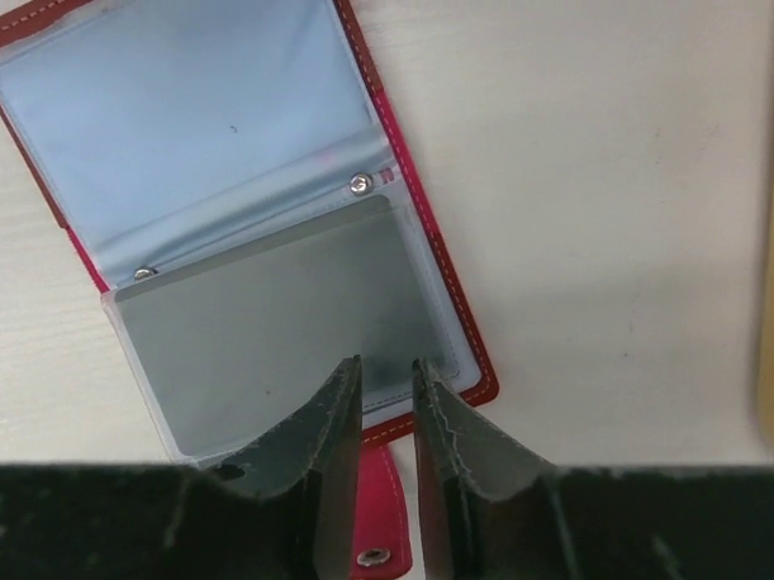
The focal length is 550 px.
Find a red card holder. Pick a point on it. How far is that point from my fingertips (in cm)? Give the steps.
Where the fingertips would meet: pixel (385, 367), depth ≈ 15.0 cm
Red card holder: pixel (198, 114), depth ≈ 15.2 cm
Forward = object depth − fingertip depth = 15.2 − 15.0 = 0.2 cm
Right of the fingertips ≈ -5.2 cm
Down from the fingertips ≈ -7.0 cm
Total distance = √(forward² + right² + down²) = √(0.2² + (-5.2)² + (-7.0)²) = 8.7 cm
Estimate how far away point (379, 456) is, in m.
0.179
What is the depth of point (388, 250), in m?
0.153
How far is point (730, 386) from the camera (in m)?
0.181
